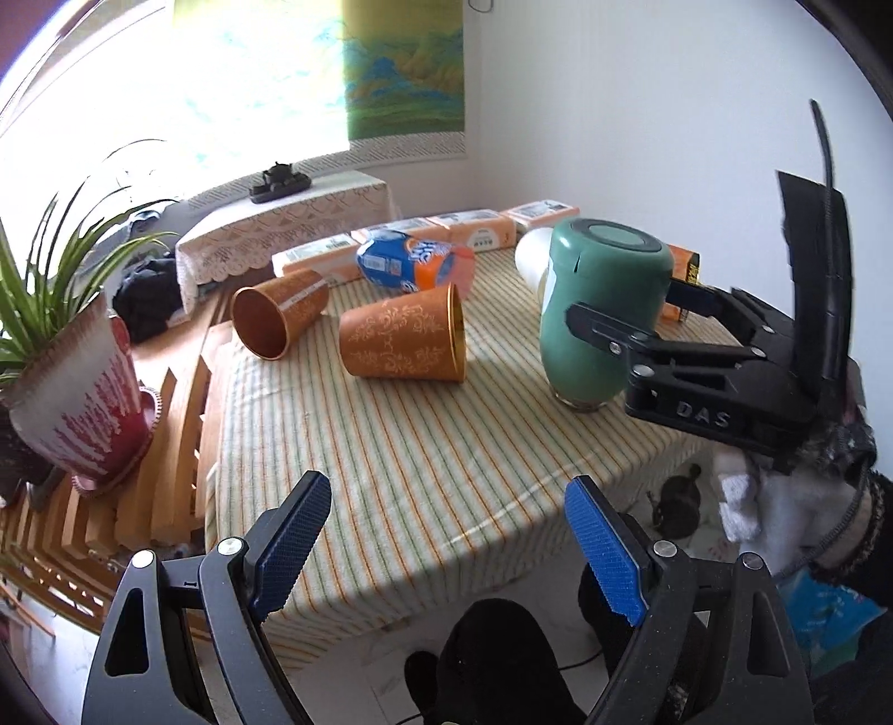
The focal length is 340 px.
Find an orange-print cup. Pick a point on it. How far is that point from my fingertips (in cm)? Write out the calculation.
Where the fingertips would meet: pixel (447, 469), depth: about 13.1 cm
Orange-print cup: pixel (411, 336), depth: about 22.6 cm
Ahead = object depth - fingertip depth = 22.6 - 13.1 = 9.5 cm
Right of the fingertips: about -2.4 cm
Down from the fingertips: about -6.4 cm
Straight-line distance = sqrt(ahead^2 + right^2 + down^2) = sqrt(9.5^2 + (-2.4)^2 + (-6.4)^2) = 11.7 cm
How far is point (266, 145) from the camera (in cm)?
117.9
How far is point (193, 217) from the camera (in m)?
1.196
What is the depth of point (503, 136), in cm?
140.2
